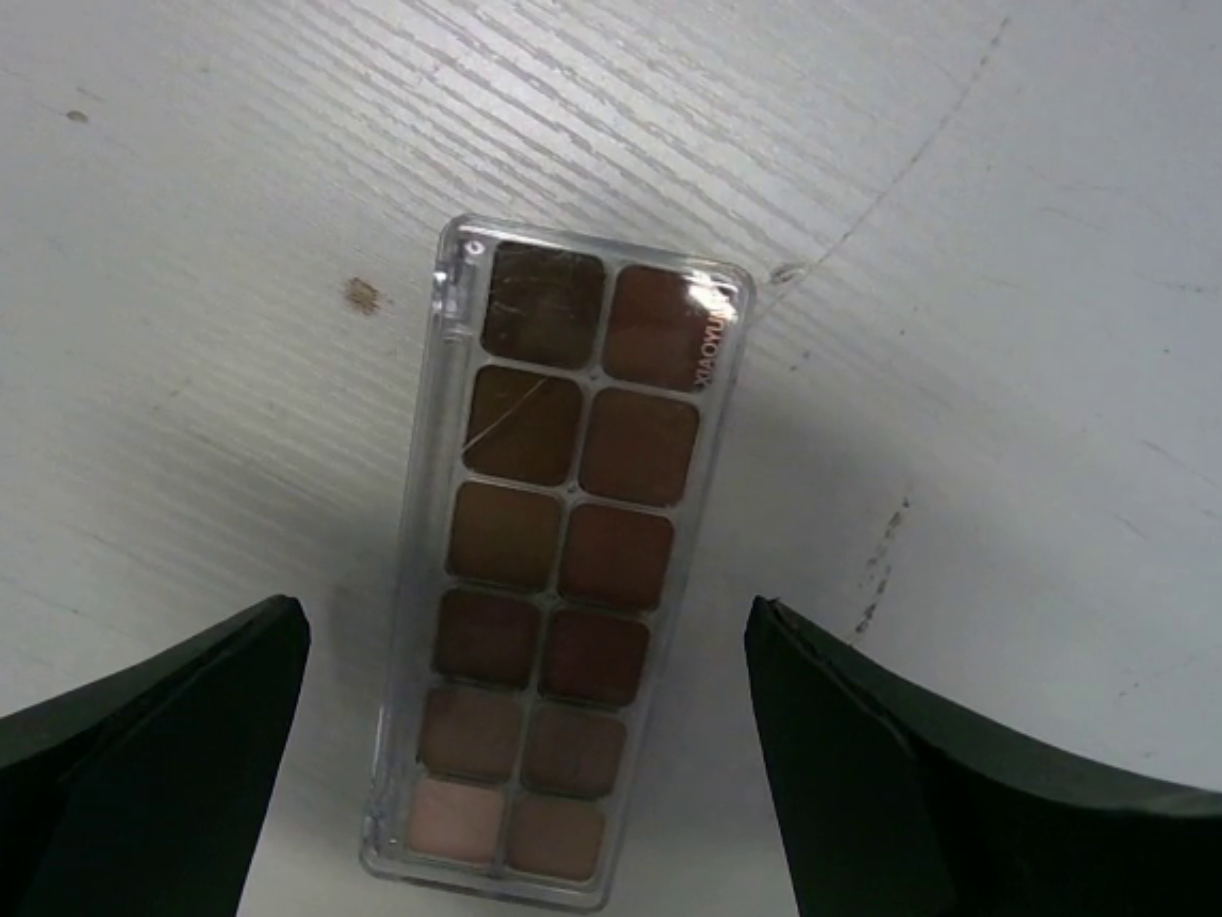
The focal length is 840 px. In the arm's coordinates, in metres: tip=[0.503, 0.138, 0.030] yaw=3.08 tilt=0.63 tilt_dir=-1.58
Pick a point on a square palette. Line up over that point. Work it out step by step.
Square palette: at (581, 352)
Where the gripper would land: (528, 596)
Gap right in the picture ~ 0.009 m
Gap up in the picture ~ 0.046 m
Picture right, in the arm's axes = (cos(yaw), sin(yaw)) = (cos(3.08), sin(3.08)) = (-0.998, 0.062)
Picture up, in the arm's axes = (-sin(yaw), cos(yaw)) = (-0.062, -0.998)
Move = gap right * picture right + gap up * picture up = 0.009 * (-0.998, 0.062) + 0.046 * (-0.062, -0.998) = (-0.012, -0.045) m
Goal = tip + move = (0.503, 0.138) + (-0.012, -0.045) = (0.491, 0.093) m
Distance to move = sqrt((-0.012)**2 + (-0.045)**2) = 0.047 m
Lined up before moving (within 0.02 m)? 0.047 >= 0.02, so no
